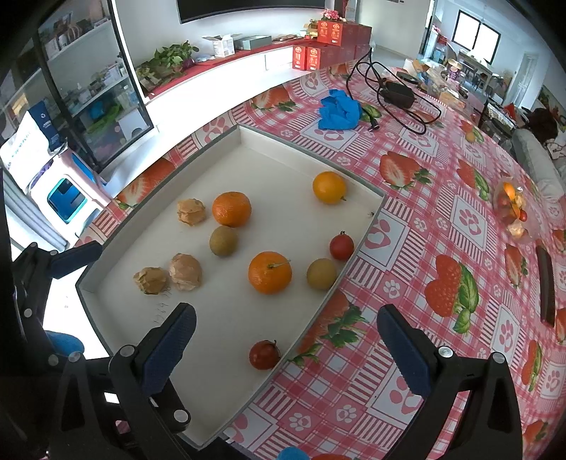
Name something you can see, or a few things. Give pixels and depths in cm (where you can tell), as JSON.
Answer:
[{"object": "strawberry tablecloth", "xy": [425, 248], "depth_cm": 21.2}, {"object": "shallow white tray", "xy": [226, 329], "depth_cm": 17.3}, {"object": "stem", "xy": [273, 265], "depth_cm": 16.6}, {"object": "blue cloth", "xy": [339, 110], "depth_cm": 32.0}, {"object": "dark bar", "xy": [545, 287]}]

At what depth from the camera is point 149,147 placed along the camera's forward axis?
1.13m

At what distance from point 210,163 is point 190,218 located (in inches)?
3.63

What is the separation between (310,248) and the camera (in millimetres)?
210

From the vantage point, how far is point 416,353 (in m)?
0.06

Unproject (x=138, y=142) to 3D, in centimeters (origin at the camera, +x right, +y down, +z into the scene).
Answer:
(-100.3, -67.7, 112.9)

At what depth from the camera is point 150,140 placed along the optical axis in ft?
3.82

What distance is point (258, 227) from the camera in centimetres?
21.9

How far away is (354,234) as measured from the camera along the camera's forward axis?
0.714ft

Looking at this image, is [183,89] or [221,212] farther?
[183,89]

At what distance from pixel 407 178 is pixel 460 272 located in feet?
0.48

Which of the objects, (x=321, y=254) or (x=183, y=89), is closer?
(x=321, y=254)

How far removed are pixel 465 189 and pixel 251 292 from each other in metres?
0.36

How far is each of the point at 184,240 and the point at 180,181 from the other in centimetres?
7.5

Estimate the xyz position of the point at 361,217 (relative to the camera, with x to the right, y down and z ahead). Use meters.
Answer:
(0.082, -0.026, 0.227)

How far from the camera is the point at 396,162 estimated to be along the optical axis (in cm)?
27.4

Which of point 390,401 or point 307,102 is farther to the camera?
point 307,102

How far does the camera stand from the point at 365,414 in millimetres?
138
